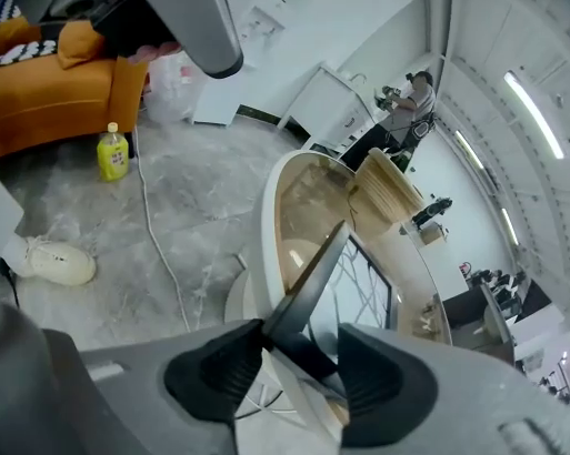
Input: What depth does the camera see pixel 216,208 at?
Output: 71.9 centimetres.
Input: How far is pixel 185,294 from me, looking through this camera?
Output: 47.1 centimetres.
Input: What's the distance to pixel 169,332 from the camera position?
Output: 38.7 centimetres.
